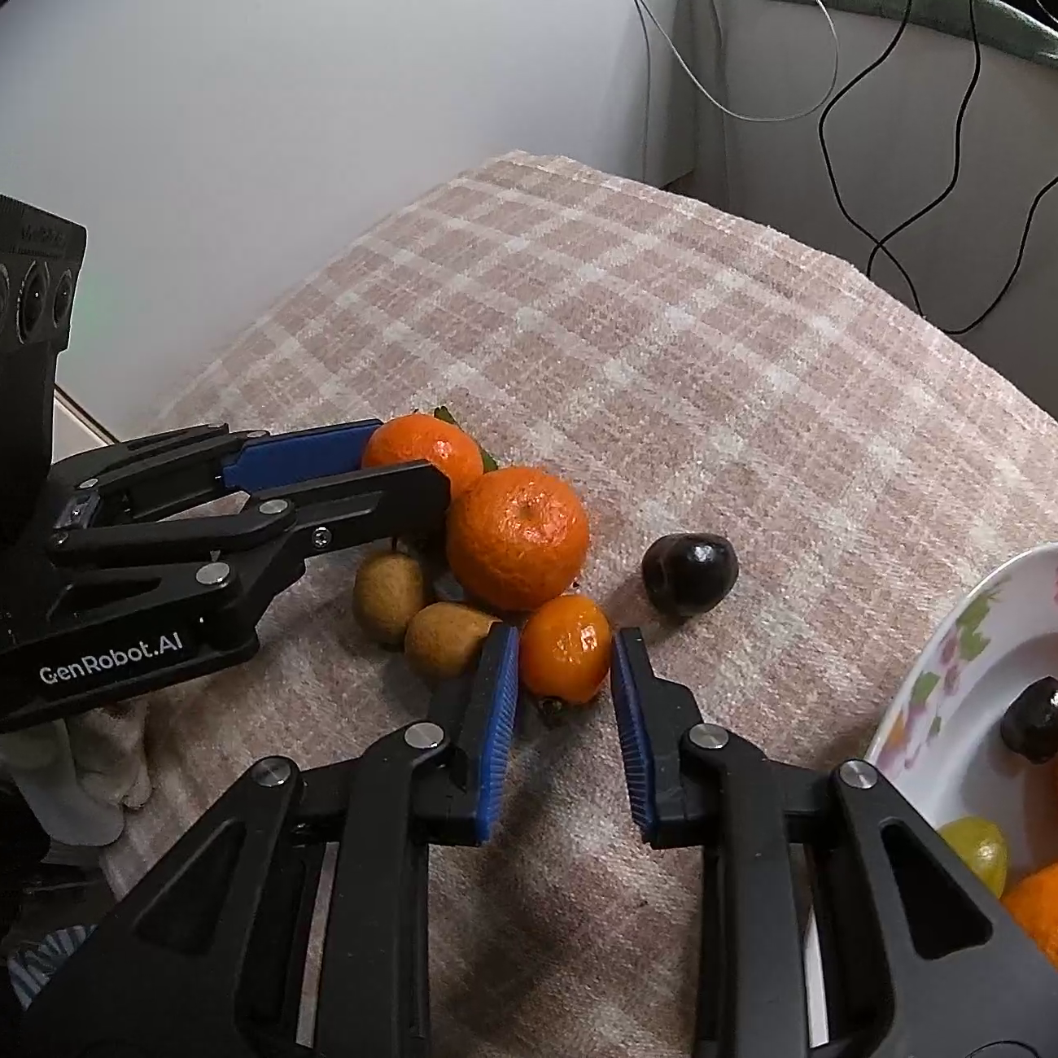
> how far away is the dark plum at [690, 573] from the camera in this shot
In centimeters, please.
That's 12.2 cm.
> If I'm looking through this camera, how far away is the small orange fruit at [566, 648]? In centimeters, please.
I'd say 12.0 cm.
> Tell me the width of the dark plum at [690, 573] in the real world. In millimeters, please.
26 mm or so.
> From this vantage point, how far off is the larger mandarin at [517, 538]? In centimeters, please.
12.5 cm.
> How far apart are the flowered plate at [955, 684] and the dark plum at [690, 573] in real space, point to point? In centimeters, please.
Around 7.9 cm, point to point.
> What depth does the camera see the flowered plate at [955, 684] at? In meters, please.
0.092 m or so.
